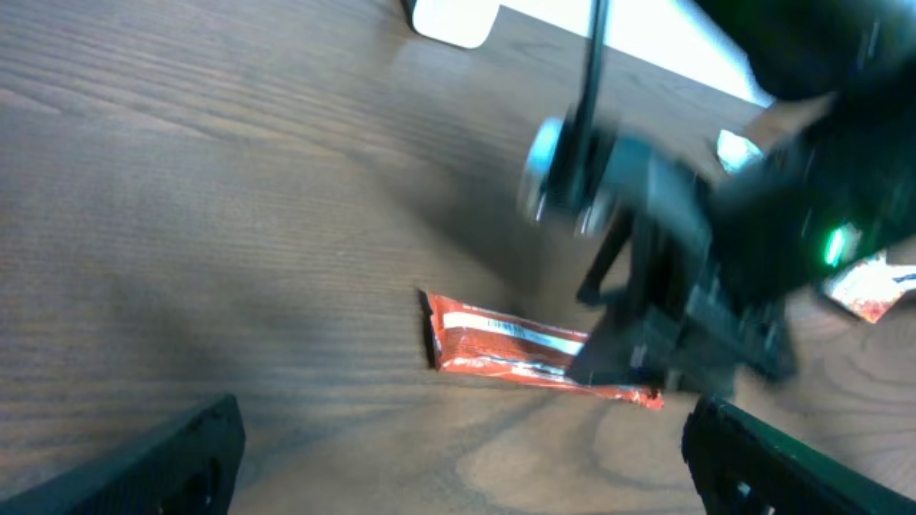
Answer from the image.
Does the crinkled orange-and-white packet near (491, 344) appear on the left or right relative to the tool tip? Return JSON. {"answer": "right"}
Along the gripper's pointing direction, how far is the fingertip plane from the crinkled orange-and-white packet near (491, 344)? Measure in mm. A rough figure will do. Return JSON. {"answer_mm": 169}
